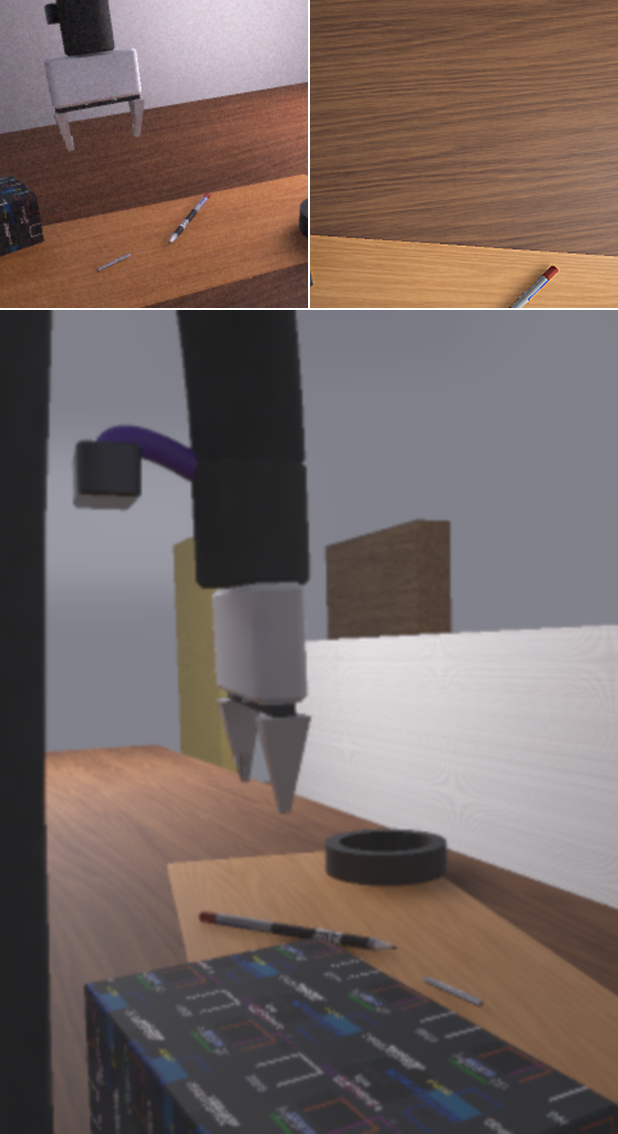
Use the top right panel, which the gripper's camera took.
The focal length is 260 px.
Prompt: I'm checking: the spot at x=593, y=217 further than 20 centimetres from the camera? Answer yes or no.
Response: yes

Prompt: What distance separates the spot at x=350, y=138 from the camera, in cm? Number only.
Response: 23.6

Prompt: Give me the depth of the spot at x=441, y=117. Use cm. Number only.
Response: 26.2

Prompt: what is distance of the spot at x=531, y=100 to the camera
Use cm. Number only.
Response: 28.8

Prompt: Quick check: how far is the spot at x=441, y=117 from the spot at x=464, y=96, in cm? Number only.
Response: 3.0

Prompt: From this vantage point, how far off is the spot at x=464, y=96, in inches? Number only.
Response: 10.7

